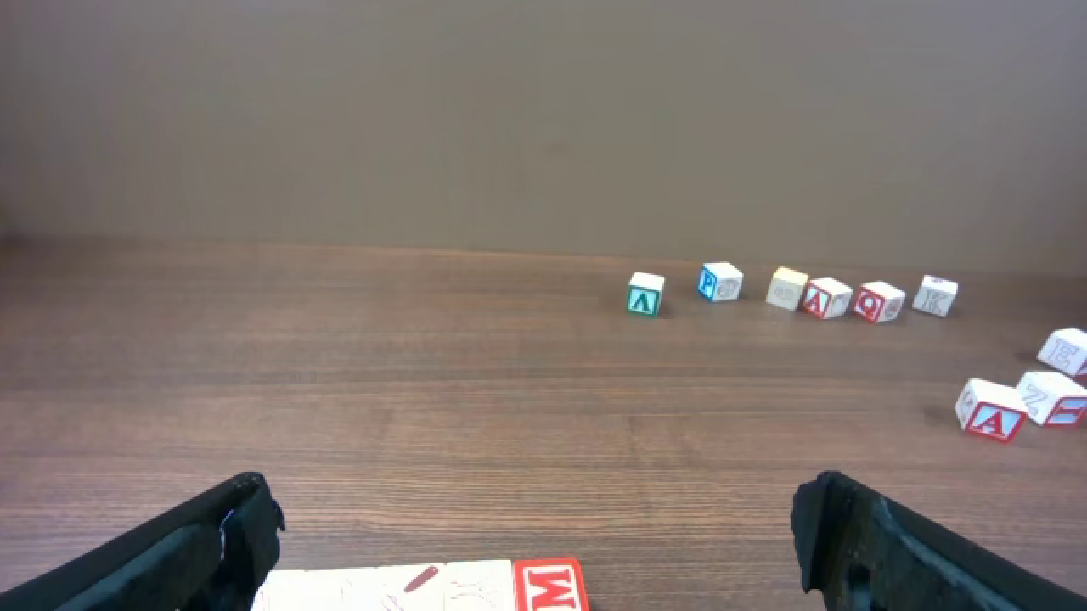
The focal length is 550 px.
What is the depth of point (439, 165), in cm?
56.2
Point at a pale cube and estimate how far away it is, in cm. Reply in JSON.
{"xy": [938, 291], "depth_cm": 54.5}
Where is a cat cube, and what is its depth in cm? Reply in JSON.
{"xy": [1055, 397], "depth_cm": 40.0}
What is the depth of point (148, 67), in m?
0.50
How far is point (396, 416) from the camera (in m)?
0.37
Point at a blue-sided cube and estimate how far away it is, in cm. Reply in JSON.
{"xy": [647, 285], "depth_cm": 50.1}
